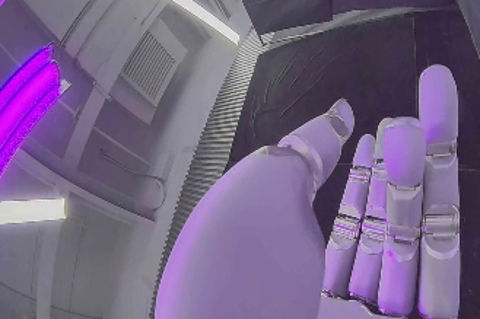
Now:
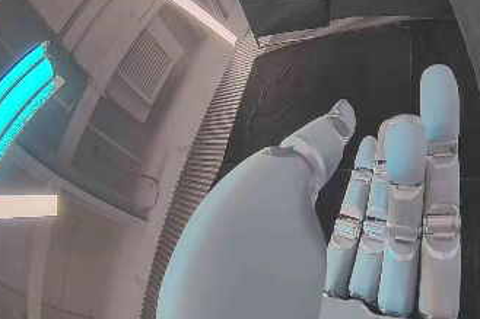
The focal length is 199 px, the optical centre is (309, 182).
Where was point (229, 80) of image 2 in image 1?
[233, 79]
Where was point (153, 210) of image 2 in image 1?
[161, 210]
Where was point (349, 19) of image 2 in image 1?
[352, 13]
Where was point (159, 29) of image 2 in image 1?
[162, 31]
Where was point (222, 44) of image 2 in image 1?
[225, 43]
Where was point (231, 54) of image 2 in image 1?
[234, 53]
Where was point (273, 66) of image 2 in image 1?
[277, 63]
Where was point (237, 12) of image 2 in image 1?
[239, 11]
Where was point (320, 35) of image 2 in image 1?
[323, 31]
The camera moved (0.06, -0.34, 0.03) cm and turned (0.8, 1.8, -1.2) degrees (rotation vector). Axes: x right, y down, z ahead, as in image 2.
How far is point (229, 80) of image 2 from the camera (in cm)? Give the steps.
Same point in image 1: (233, 79)
Lens distortion: too large to triangulate
Estimated depth ≈ 140.8 cm
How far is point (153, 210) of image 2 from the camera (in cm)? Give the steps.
Same point in image 1: (161, 210)
Lens distortion: too large to triangulate
Estimated depth ≈ 117.1 cm
